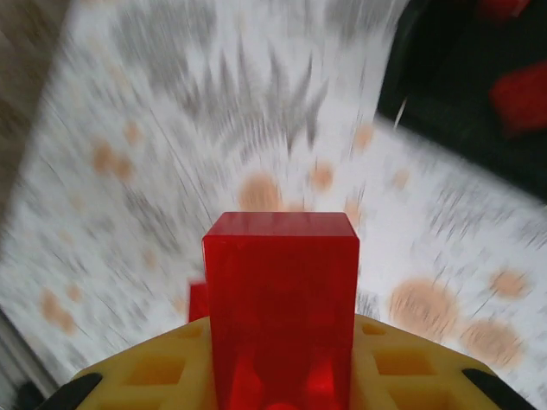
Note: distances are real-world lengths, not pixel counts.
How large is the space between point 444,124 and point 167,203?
0.832ft

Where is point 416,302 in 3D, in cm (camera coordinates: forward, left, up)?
(22.4, -9.6, -6.5)

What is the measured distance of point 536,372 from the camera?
192mm

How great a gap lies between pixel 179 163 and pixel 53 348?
295 millimetres

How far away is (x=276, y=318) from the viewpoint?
0.067 meters

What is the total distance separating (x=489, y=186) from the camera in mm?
207

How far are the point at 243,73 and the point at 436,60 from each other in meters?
0.161

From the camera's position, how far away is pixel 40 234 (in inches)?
17.25

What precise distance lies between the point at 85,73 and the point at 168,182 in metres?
0.200

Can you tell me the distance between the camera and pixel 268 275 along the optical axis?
6.5cm

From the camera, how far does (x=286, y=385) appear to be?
2.72 inches

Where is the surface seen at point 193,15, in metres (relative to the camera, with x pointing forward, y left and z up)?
(0.329, 0.078, 0.186)

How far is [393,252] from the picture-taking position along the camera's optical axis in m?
0.232

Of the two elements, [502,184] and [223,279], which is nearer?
[223,279]

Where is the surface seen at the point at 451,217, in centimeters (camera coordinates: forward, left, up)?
(21.6, -11.5, -0.8)

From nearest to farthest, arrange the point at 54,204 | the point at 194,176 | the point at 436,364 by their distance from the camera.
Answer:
the point at 436,364
the point at 194,176
the point at 54,204

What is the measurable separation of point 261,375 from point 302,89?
24.0cm

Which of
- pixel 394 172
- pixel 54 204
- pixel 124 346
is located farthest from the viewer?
pixel 54 204

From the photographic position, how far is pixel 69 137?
0.417 m

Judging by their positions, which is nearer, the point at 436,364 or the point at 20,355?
the point at 436,364

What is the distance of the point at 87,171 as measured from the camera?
0.396m

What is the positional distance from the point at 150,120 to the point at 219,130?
0.092m
